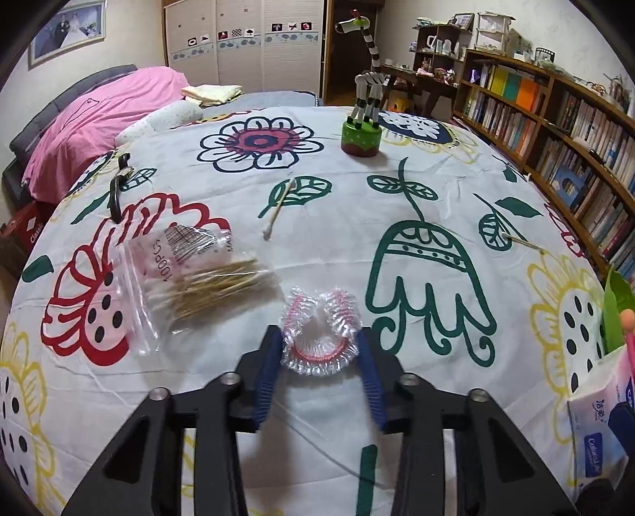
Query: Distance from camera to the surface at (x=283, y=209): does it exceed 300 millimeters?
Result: No.
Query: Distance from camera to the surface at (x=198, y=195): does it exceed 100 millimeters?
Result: Yes.
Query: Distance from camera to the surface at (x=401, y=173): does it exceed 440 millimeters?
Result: No.
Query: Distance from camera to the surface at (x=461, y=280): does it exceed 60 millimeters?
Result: Yes.
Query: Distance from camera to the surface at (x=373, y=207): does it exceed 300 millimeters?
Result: No.
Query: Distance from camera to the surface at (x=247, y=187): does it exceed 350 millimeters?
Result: No.
